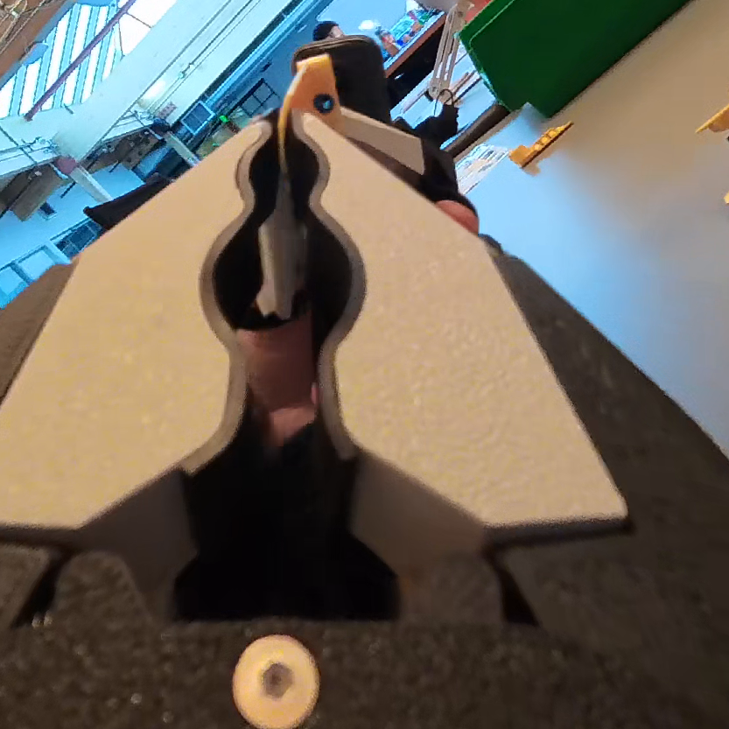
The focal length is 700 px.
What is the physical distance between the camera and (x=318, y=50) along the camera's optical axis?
1.050 feet

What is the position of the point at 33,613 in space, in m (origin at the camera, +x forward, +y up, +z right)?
(0.062, -0.019, -0.028)

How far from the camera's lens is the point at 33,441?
0.072 meters

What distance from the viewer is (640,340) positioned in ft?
0.965

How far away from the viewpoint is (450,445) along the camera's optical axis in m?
0.076

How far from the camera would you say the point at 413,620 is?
0.214ft

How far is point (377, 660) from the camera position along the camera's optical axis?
58 millimetres

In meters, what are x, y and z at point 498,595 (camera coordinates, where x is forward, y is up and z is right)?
(0.066, -0.017, 0.010)

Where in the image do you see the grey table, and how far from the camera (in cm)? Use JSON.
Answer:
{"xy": [677, 339], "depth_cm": 27.6}

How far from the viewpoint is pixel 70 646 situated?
0.184 ft

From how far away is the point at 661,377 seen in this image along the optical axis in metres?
0.270
